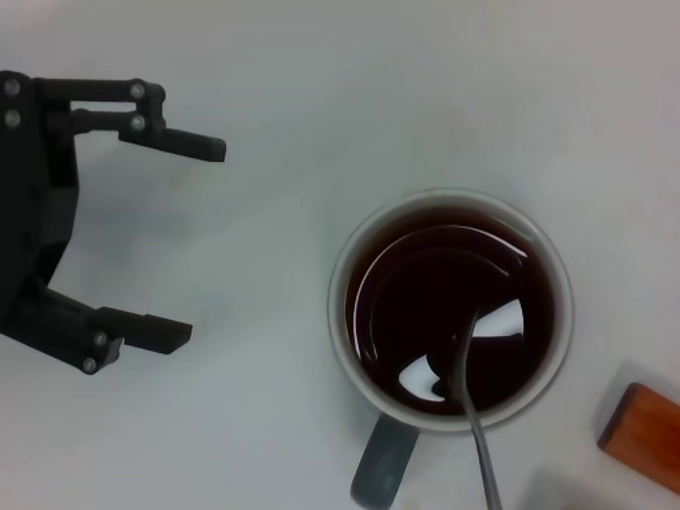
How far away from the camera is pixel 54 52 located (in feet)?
1.257

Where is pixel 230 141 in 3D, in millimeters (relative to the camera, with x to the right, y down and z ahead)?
(-49, -51, 367)

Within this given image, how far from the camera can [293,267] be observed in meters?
0.357

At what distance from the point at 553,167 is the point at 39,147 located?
0.204m

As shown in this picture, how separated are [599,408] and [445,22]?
0.580 ft

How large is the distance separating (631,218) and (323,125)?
0.136m

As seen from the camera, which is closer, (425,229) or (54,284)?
(425,229)

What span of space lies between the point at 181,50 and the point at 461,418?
210mm

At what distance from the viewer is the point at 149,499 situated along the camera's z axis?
0.354m

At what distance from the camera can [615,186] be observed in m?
0.342

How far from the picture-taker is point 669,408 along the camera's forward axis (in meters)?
0.316

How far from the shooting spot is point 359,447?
344 millimetres

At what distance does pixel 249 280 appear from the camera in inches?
14.12

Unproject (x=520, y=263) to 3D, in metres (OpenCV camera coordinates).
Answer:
(0.067, 0.003, 0.302)

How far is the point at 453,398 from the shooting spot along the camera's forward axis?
0.311 meters

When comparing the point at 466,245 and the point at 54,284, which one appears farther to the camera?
the point at 54,284

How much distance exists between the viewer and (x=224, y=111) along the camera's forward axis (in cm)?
36.9

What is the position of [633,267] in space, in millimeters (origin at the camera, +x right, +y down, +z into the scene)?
(120, 5, 337)

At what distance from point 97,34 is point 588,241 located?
241mm

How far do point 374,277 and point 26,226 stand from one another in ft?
0.419
